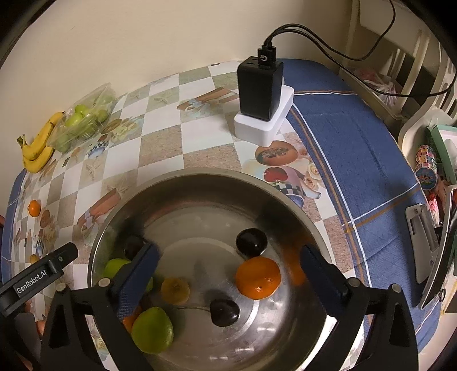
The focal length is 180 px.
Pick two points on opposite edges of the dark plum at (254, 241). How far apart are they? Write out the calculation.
Actual size ≈ 2.8 cm
Edges: (236, 247), (267, 238)
Size in pixels = √((267 - 236)² + (247 - 238)²) = 32 px
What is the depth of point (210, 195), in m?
0.173
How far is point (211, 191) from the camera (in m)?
0.171
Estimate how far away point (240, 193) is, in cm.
16.3
